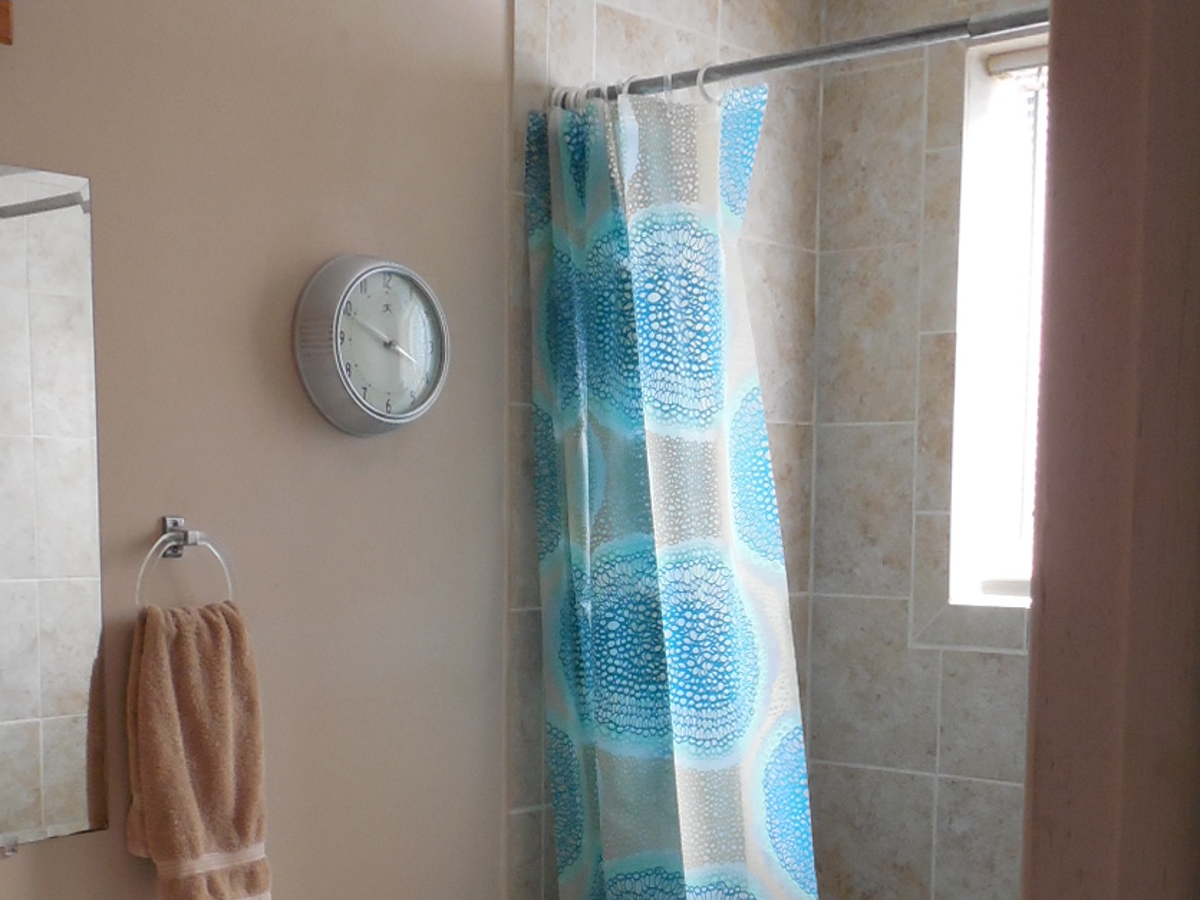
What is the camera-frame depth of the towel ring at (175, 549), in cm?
206.7
